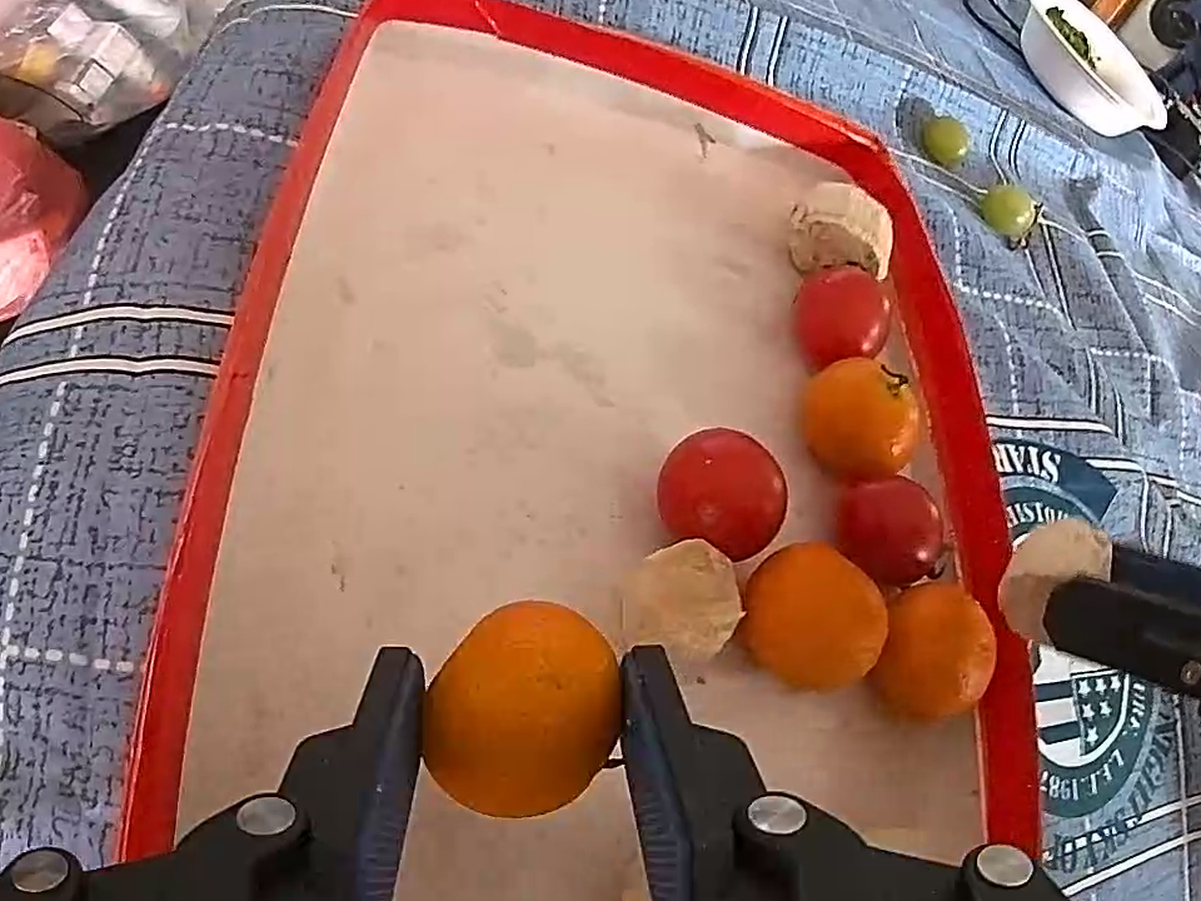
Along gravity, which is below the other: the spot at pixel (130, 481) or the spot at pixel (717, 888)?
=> the spot at pixel (130, 481)
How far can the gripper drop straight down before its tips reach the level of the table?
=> 3.2 centimetres
